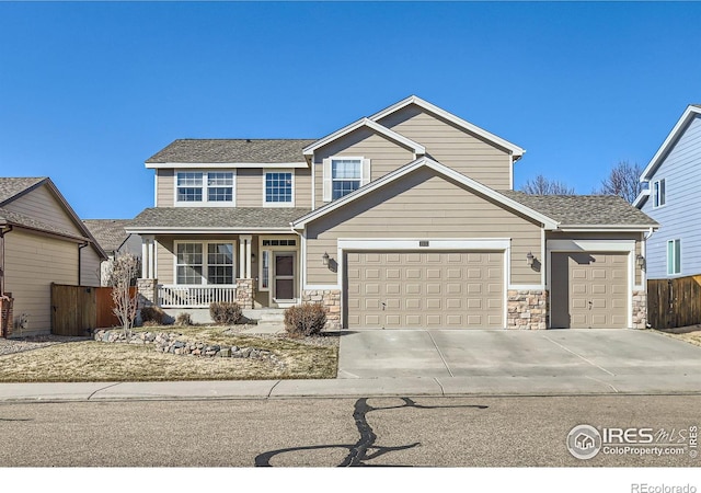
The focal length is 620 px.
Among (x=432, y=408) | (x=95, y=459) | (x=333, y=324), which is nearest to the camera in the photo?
(x=95, y=459)

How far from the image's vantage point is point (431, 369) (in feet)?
43.8

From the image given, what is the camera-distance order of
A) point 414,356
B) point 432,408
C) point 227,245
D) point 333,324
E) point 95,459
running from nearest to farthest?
1. point 95,459
2. point 432,408
3. point 414,356
4. point 333,324
5. point 227,245

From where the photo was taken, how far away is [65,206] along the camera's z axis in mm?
25516

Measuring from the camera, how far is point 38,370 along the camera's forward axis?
1327cm

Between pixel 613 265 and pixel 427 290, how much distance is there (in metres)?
5.97

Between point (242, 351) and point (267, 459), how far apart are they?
826 centimetres

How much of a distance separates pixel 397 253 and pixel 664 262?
16.2m

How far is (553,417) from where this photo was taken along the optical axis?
340 inches

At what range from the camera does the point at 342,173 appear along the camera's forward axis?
75.7 ft

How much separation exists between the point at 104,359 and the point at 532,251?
12.2 metres

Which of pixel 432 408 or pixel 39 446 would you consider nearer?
pixel 39 446

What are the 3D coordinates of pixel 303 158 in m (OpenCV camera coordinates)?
(-1.87, -3.54, 24.91)

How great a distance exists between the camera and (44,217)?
23.7 meters

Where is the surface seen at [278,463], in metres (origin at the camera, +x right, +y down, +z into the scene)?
(-0.75, 2.27, 6.48)

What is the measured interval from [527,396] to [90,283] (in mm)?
21997

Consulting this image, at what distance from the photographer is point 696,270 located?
82.4ft

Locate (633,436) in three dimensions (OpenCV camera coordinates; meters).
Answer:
(3.42, 2.30, 7.51)

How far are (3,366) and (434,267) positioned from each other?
11.5m

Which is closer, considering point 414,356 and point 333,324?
point 414,356

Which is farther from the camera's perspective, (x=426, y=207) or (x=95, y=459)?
(x=426, y=207)

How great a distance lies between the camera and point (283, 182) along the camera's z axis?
2534 centimetres

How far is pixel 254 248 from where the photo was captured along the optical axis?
2420 centimetres
